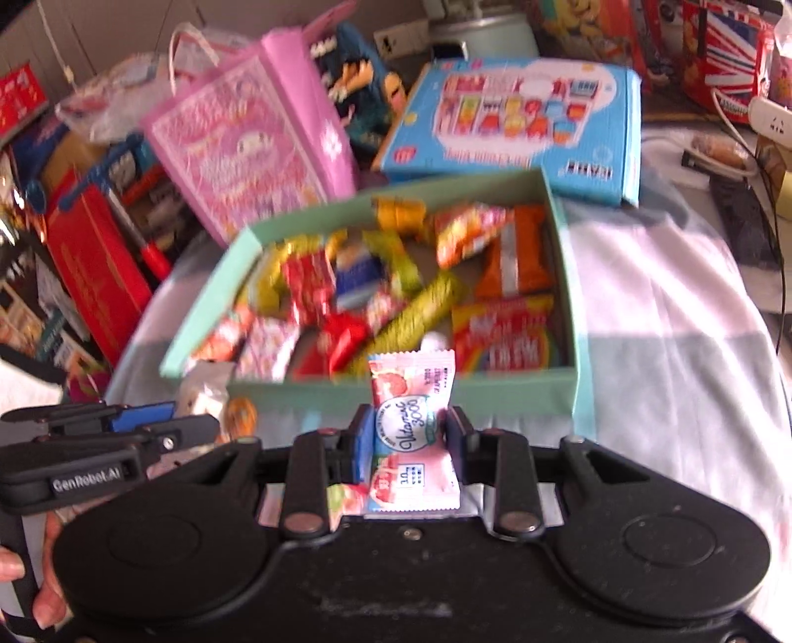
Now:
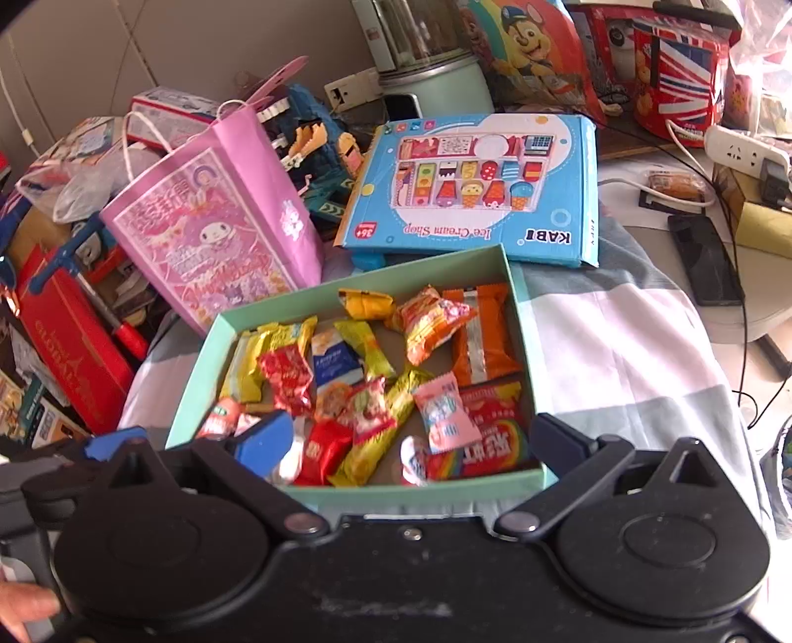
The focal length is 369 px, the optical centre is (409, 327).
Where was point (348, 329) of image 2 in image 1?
[377, 239]
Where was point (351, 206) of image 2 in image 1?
[392, 132]
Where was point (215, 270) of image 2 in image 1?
[248, 183]
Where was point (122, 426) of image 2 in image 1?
[132, 346]
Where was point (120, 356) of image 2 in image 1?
[142, 279]
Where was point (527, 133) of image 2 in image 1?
[573, 78]
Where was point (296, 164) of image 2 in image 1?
[340, 99]
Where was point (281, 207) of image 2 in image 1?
[321, 125]
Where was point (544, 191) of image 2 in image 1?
[587, 129]
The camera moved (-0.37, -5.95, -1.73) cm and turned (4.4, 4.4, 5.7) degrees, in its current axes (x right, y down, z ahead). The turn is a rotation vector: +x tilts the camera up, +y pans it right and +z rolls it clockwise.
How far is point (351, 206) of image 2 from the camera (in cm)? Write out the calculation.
Same point in image 1: (392, 132)
Lens distortion: too large to triangulate
Depth by eye ≈ 50.7 cm
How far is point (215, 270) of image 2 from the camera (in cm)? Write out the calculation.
Same point in image 1: (248, 183)
Lens distortion: too large to triangulate
Depth by eye ≈ 44.3 cm
